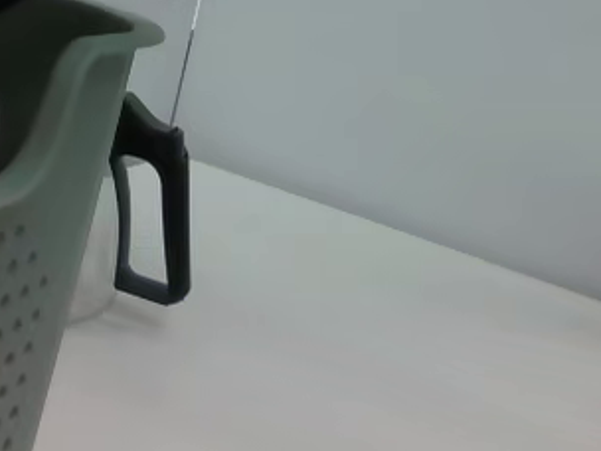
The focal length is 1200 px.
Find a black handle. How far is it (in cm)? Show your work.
Location: (145, 137)
Edge pixels: (149, 111), (152, 301)
Apparent size = √((152 - 149)² + (301 - 111)²) = 190 px
True size ≈ 10.1 cm
Depth = focal length × true size / apparent size = 1200 × 10.1 / 190 = 63.8 cm
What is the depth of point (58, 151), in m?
0.313
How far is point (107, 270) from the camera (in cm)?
62.5
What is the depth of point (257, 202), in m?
0.928
